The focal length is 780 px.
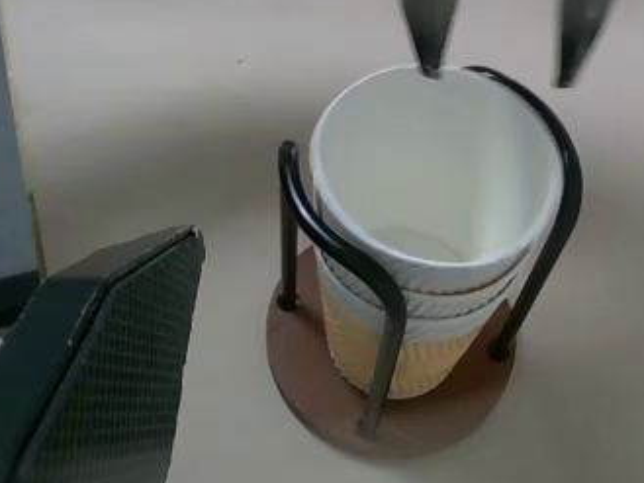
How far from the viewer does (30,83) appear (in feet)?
1.322

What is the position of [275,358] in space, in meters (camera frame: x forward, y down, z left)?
(0.325, 0.048, 0.018)

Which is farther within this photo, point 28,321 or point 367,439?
point 367,439

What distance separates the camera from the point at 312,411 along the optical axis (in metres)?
0.313

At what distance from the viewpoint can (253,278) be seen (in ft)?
1.145

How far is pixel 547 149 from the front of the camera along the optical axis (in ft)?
0.737

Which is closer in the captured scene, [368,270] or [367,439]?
[368,270]

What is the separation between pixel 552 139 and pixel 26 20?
319 millimetres

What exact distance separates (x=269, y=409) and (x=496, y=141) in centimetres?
14.7

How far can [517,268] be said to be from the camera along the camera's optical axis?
228mm

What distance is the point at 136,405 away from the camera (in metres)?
0.081

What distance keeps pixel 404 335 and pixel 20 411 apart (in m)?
0.192

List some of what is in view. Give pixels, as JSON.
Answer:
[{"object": "paper cups", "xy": [427, 198]}, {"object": "wire cup holder", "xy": [370, 411]}]

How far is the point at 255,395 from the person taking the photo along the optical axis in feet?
1.057

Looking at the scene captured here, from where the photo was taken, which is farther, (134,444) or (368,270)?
(368,270)

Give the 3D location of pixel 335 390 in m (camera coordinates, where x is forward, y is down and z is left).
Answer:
(0.317, 0.059, -0.006)

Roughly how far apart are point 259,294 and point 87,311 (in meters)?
0.271

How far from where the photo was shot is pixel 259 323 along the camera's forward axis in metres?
0.338
